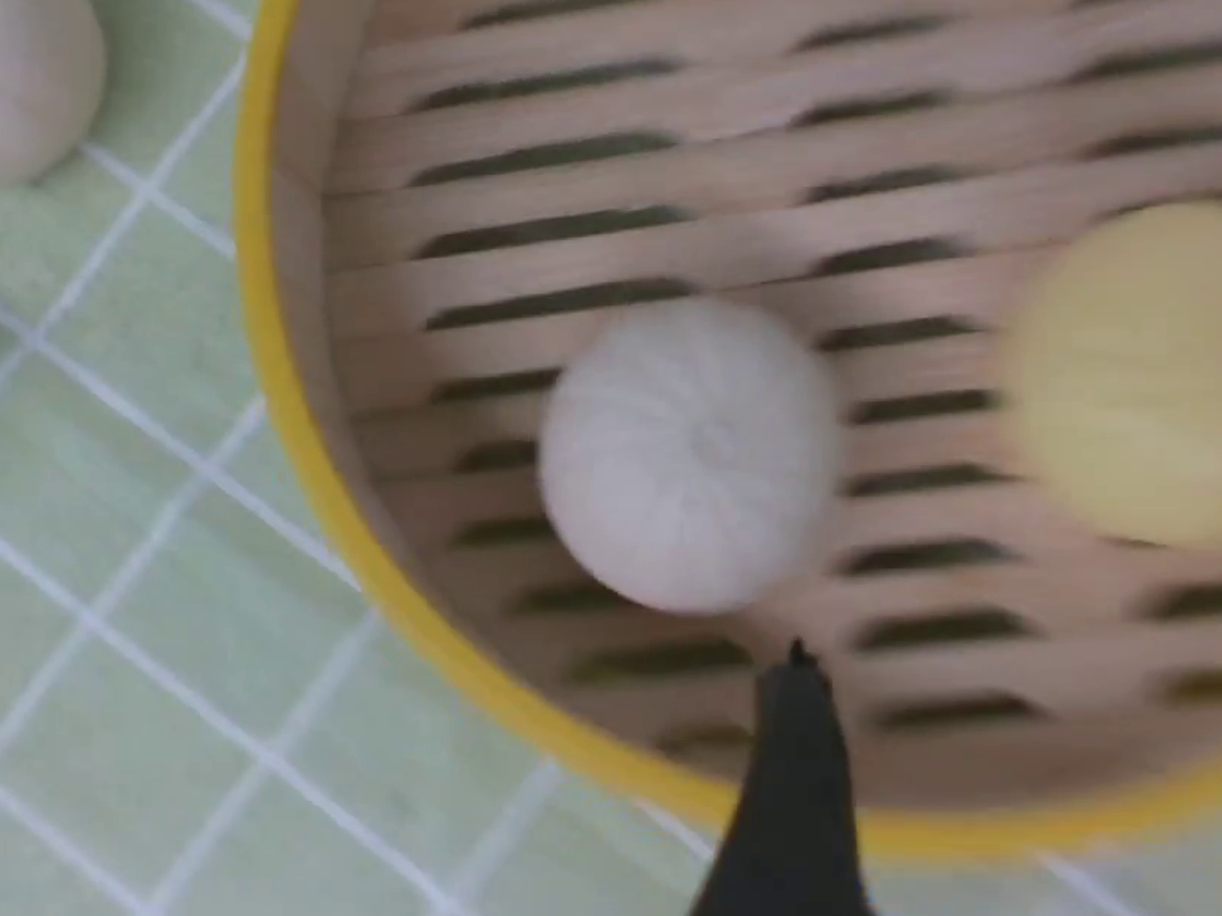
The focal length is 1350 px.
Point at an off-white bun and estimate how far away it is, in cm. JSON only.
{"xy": [691, 457], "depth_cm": 22.1}
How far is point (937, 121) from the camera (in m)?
0.256
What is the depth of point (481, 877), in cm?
27.6
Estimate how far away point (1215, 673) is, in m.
0.237
